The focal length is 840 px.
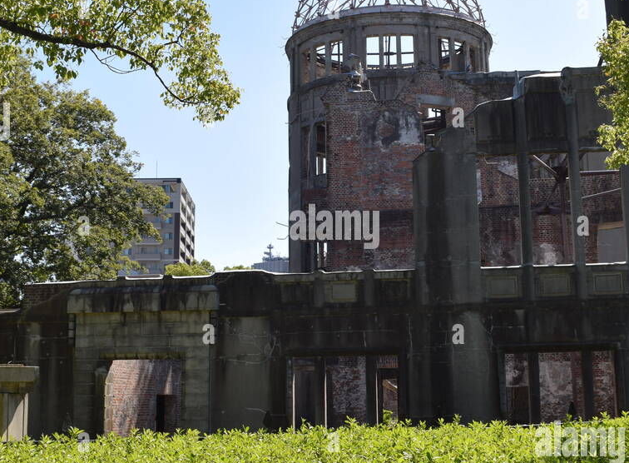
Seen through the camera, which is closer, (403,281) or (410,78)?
(403,281)

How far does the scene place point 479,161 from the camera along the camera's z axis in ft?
108

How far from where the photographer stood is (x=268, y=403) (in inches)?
753

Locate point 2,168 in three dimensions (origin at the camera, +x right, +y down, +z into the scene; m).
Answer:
(-10.93, -2.19, 29.99)

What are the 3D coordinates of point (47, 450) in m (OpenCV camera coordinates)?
(-2.75, 2.26, 8.68)

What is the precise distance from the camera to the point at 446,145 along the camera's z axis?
19561 mm

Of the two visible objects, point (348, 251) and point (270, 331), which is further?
point (348, 251)

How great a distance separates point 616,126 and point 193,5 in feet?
25.2

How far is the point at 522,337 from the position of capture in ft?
60.9

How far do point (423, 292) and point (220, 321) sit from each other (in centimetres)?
473

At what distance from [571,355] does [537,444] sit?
75.8 ft

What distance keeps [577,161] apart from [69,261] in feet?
63.1

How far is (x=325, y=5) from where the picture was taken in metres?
38.6

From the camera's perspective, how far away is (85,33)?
1438 centimetres

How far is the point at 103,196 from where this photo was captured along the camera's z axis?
3348 centimetres

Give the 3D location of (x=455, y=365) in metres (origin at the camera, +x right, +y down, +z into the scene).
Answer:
(3.12, 2.96, 18.50)

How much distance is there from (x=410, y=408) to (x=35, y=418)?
8.77m

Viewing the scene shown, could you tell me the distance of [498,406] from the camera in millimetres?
18237

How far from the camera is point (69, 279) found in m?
31.5

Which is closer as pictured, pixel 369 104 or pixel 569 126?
pixel 569 126

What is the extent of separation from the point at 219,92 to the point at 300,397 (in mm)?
22906

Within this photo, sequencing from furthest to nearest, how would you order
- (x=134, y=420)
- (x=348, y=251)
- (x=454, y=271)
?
(x=348, y=251) > (x=134, y=420) > (x=454, y=271)

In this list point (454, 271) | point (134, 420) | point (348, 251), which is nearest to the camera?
point (454, 271)
